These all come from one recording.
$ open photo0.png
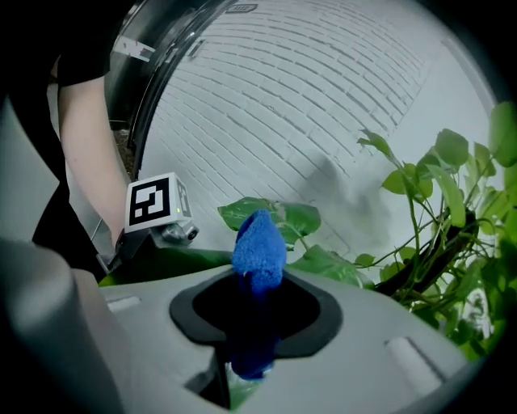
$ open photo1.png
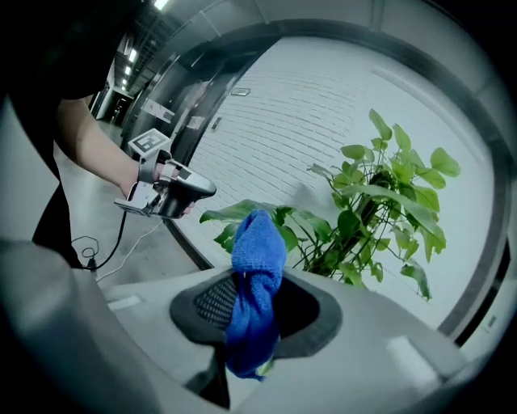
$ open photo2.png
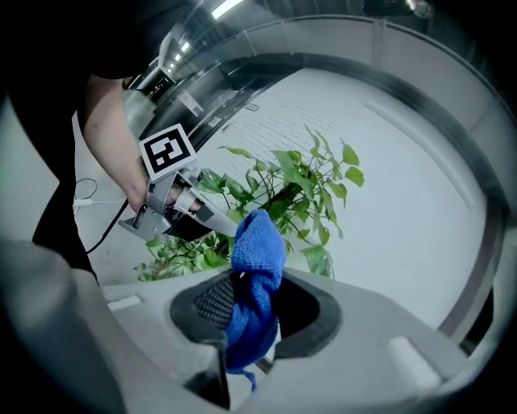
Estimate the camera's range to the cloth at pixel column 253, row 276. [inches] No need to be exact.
3
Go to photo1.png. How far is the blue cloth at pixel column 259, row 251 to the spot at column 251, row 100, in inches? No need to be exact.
57
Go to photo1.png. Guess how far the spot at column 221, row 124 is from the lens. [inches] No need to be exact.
45
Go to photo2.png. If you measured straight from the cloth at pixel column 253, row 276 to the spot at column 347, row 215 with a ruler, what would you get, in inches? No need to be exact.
37
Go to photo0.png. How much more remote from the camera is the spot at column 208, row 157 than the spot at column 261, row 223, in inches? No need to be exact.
20
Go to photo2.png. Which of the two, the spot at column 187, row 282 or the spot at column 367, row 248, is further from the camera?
spot at column 367, row 248
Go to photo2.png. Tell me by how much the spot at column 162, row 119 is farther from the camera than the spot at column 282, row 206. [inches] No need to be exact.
62
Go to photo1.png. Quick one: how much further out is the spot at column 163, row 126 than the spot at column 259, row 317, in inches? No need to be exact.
76
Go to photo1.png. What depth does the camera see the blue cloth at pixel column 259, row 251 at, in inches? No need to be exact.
3
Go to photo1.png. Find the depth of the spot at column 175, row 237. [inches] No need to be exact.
53
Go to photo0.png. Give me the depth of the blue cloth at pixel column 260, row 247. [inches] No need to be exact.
3
